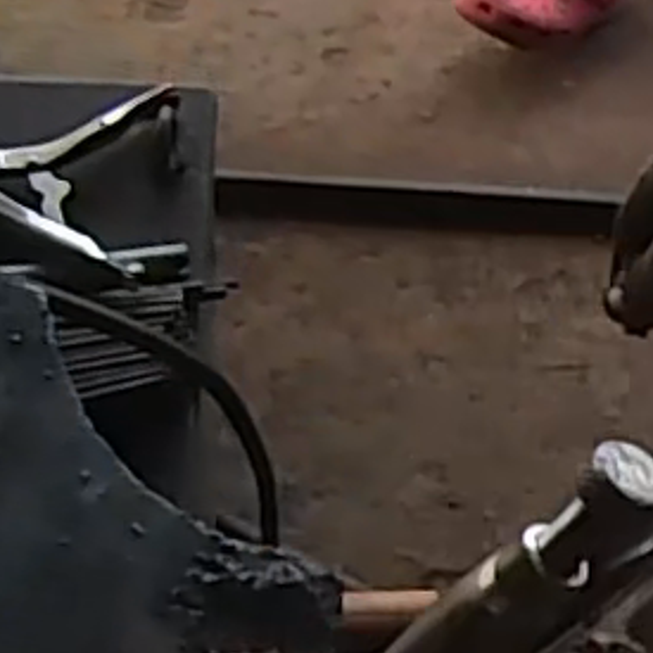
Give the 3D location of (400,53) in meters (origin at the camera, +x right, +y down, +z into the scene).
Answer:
(0.085, -0.314, 1.554)

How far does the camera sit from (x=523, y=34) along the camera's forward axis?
4.861 ft

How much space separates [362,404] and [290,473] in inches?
4.37

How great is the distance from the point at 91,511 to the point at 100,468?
0.013 m

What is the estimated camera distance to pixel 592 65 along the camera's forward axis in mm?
1526

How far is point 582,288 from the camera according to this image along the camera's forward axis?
1377 millimetres

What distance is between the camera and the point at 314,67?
1.542 m

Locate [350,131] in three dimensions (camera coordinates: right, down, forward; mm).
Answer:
(26, -216, 1499)

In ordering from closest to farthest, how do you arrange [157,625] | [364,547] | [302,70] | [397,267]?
[157,625], [364,547], [397,267], [302,70]

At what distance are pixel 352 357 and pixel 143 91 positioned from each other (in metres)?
0.584

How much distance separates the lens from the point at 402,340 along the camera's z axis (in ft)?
4.473

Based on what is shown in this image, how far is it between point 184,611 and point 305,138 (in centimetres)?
116.8

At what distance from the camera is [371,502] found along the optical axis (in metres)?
1.274

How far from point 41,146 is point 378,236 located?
650 millimetres

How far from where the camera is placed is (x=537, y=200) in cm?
140.9

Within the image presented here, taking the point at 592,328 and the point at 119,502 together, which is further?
the point at 592,328

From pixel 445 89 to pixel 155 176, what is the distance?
783mm

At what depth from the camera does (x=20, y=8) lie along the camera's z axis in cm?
154.0

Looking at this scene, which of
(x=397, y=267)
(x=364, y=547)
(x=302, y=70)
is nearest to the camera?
(x=364, y=547)

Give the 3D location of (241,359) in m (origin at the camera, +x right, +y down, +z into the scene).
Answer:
(-0.085, 0.033, 1.332)

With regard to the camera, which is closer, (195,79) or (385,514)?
(385,514)

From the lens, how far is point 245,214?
1.387 m

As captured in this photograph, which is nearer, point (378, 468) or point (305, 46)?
point (378, 468)
